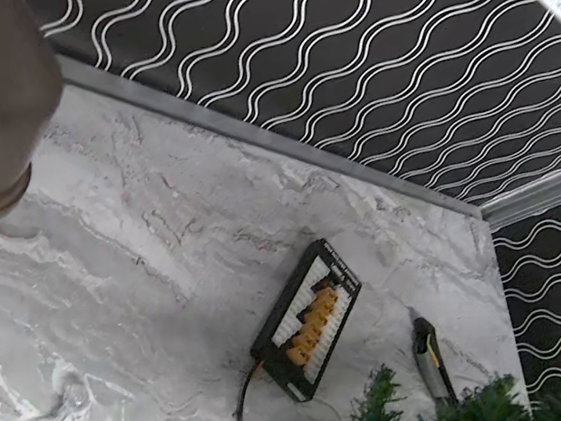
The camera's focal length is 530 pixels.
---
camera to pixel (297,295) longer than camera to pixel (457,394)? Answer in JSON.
{"result": false}
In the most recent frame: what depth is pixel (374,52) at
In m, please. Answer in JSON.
{"result_m": 0.525}
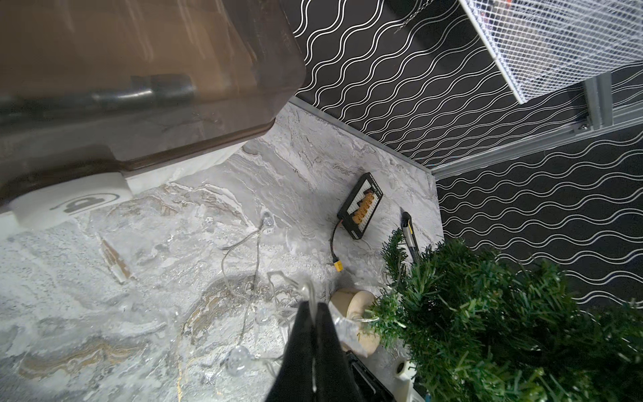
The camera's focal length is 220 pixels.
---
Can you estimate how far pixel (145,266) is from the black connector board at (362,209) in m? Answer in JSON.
{"result_m": 0.370}
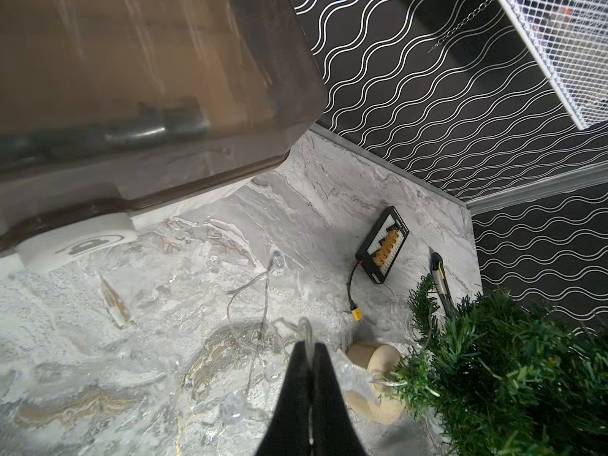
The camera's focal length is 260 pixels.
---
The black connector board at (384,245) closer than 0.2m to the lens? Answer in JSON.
{"result": false}
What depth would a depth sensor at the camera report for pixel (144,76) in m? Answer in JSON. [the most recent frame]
{"result_m": 0.112}
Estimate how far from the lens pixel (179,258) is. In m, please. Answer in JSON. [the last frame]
{"result_m": 0.301}
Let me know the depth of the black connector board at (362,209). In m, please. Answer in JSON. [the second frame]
{"result_m": 0.479}
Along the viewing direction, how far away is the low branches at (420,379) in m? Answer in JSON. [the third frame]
{"result_m": 0.237}
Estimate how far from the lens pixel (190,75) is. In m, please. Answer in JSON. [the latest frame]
{"result_m": 0.124}
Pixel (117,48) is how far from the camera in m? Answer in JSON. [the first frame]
{"result_m": 0.466}
